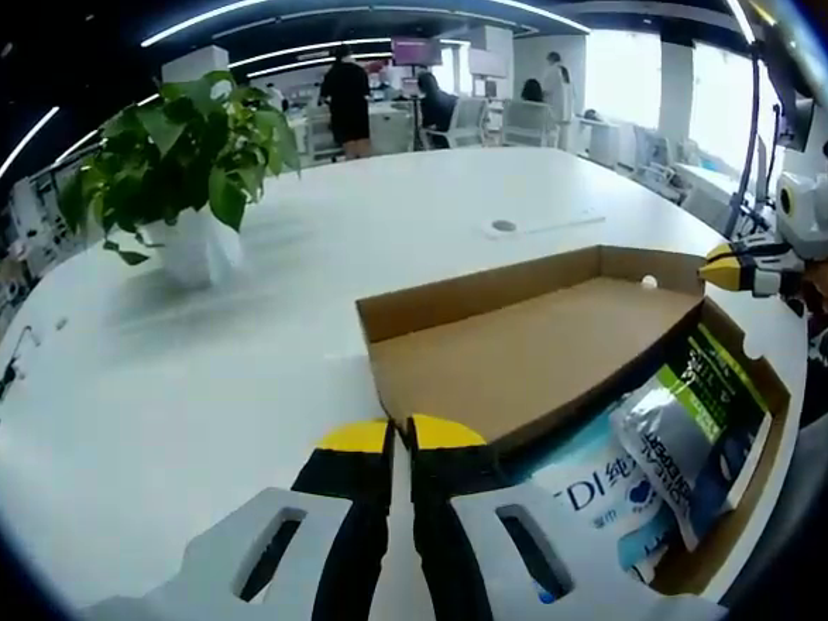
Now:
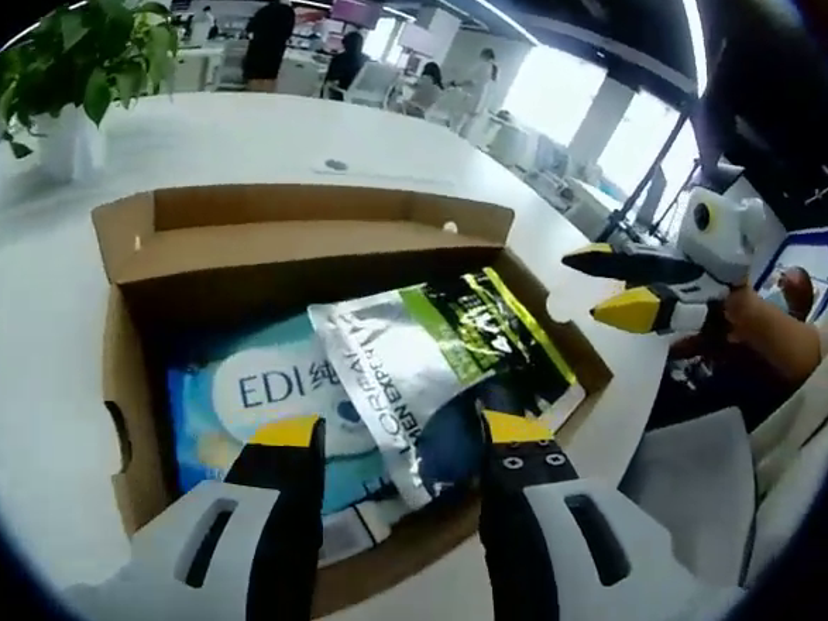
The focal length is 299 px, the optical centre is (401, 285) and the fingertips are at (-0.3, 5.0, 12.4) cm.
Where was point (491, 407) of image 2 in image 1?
[727, 456]
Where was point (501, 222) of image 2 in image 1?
[697, 271]
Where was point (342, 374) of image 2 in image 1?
[643, 467]
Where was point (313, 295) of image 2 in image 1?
[596, 401]
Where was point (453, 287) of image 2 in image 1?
[684, 353]
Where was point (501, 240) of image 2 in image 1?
[701, 291]
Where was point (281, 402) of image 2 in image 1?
[586, 507]
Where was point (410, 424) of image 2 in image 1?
[686, 491]
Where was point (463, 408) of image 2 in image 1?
[713, 464]
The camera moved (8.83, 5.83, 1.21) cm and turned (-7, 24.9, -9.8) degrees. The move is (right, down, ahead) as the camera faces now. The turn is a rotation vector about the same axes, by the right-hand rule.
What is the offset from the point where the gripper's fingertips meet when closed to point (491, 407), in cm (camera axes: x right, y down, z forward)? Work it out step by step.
In image 1: (727, 456)
Lens distortion: too large to triangulate
Estimated depth ≈ 15.3 cm
Right of the camera ≈ 5.1 cm
Down from the camera ≈ 6.8 cm
From the fingertips = (right, down, depth) − fingertips = (5.1, 6.8, 15.3) − (-0.3, 5.0, 12.4) = (5.4, 1.8, 2.9) cm
Between the fingers? no
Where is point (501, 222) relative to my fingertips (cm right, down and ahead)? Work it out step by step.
In image 1: (697, 271)
Lens distortion: too large to triangulate
Estimated depth ≈ 27.0 cm
Right of the camera ≈ 9.5 cm
Down from the camera ≈ -6.1 cm
From the fingertips = (right, down, depth) − fingertips = (9.5, -6.1, 27.0) − (-0.3, 5.0, 12.4) = (9.8, -11.1, 14.6) cm
Between the fingers? no
